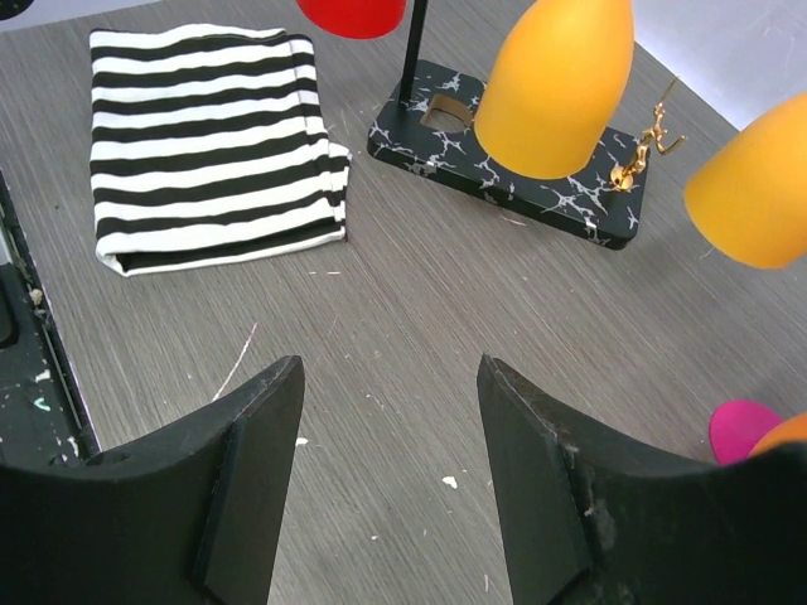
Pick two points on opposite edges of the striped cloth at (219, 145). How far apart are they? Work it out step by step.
Actual size: about 20.1 cm
Edge pixels: (91, 154), (328, 139)
Size in the image = sqrt((328 - 91)^2 + (154 - 139)^2) = 237 px
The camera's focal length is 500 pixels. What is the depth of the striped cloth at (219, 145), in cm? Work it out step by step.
Depth = focal length * actual size / size in the image = 500 * 20.1 / 237 = 42.4 cm
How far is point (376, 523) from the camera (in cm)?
32.0
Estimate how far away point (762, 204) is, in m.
0.288
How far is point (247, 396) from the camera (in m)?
0.108
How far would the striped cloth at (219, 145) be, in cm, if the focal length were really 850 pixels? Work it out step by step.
Depth = focal length * actual size / size in the image = 850 * 20.1 / 237 = 72.1 cm
